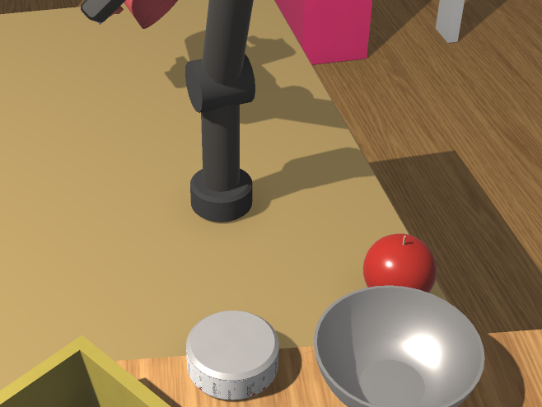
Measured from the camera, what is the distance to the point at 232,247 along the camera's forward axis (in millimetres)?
986

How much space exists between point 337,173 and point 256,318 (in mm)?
294

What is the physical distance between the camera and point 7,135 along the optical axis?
113.9 centimetres

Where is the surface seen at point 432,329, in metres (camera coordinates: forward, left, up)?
(0.857, -0.152, -0.118)

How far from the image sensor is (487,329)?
1.865m

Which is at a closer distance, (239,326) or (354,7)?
(239,326)

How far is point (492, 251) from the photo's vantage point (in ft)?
6.733

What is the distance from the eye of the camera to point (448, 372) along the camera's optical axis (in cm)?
83.4

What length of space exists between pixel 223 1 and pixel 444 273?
1289mm

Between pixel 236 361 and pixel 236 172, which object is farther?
pixel 236 172

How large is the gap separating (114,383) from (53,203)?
344 mm

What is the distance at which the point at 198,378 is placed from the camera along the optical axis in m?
0.818

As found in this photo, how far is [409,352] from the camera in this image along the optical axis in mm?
863

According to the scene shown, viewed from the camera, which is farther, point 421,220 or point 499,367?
point 421,220

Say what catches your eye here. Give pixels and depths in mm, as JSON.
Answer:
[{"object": "bowl", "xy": [398, 354], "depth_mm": 863}, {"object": "can", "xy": [232, 354], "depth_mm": 819}]

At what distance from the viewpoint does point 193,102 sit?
37.20 inches

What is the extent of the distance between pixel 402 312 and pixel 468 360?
80mm

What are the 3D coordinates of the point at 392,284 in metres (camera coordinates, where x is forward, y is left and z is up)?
(0.882, -0.118, -0.079)
